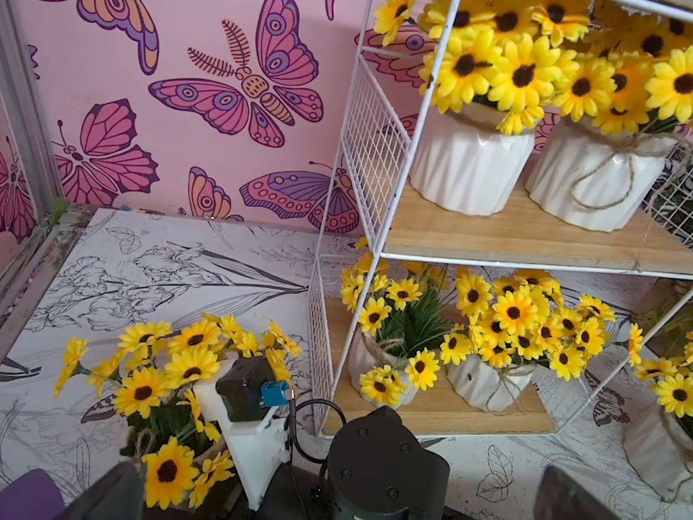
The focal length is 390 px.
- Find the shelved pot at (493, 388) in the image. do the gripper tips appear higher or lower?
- lower
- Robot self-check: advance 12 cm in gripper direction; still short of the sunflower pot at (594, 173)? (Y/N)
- Y
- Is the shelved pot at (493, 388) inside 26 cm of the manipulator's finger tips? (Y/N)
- N
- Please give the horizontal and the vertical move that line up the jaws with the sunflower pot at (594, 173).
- 20.8 cm to the right; 0.4 cm up
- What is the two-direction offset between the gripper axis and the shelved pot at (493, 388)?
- 17.7 cm to the right; 23.8 cm down
